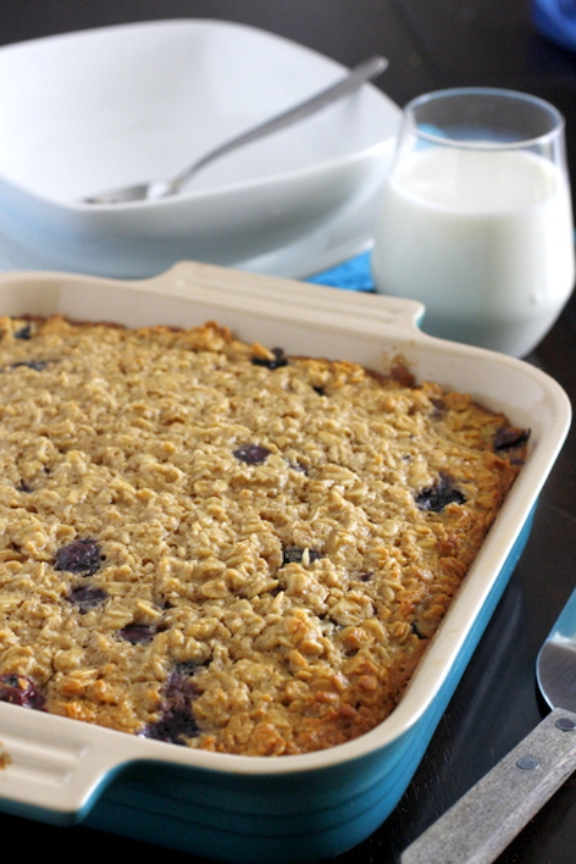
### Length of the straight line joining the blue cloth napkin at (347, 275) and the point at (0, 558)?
~10.5 in

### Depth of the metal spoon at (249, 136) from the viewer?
~31.5 in

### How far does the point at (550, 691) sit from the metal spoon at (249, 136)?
~13.6 in

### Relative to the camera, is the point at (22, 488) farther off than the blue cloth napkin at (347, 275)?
no

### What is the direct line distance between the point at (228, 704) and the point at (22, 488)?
~4.9 in

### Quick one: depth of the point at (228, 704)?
~20.6 in

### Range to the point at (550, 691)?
~22.4 in

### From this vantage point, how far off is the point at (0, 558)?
~22.2 in

